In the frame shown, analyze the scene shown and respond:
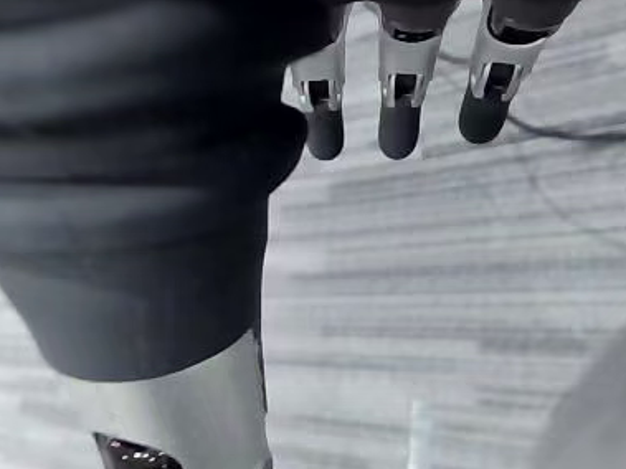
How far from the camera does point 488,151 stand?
23.66 inches

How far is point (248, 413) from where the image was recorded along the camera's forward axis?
6.8 cm

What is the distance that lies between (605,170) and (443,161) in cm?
18.7

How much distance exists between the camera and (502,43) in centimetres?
12.0

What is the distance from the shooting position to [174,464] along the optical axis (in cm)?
6.5

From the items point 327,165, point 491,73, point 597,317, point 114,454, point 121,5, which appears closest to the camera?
point 121,5

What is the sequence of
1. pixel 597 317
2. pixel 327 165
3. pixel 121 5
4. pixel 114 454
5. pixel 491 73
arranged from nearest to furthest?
pixel 121 5
pixel 114 454
pixel 491 73
pixel 597 317
pixel 327 165

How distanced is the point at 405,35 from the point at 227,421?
0.398 ft

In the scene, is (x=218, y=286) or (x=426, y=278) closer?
(x=218, y=286)

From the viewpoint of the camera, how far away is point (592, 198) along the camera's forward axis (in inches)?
20.36

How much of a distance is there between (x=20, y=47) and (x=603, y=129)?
60.1 cm

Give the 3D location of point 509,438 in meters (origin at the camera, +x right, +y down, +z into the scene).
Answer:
(0.209, 0.217, 0.502)

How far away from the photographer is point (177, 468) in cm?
6.5

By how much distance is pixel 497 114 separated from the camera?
6.89 inches

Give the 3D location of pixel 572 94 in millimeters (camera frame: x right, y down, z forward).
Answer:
(294, -158, 559)

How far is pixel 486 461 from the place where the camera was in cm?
51.0

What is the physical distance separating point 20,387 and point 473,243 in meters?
0.994

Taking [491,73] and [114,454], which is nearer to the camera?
[114,454]

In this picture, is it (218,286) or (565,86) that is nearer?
(218,286)

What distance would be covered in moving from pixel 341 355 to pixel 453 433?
0.578 feet

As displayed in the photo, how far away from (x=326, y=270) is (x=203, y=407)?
25.15 inches

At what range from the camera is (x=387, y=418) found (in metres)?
0.590

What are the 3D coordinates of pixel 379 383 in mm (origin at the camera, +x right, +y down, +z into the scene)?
(83, 188, 608)
